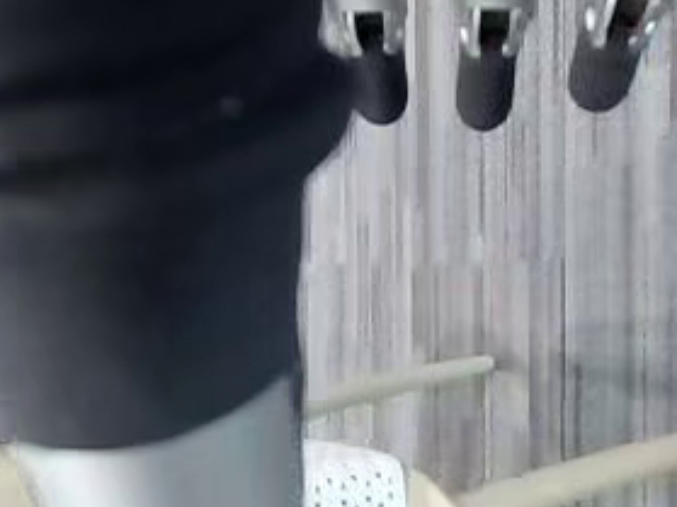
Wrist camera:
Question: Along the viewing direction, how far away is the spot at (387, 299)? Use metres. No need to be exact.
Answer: 1.31

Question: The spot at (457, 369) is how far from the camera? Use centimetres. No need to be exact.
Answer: 108

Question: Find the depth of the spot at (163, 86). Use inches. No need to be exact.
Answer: 2

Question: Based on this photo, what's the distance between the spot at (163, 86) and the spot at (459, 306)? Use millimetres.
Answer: 1094

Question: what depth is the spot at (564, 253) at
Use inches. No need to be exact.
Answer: 36

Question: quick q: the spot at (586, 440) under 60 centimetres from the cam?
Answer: no

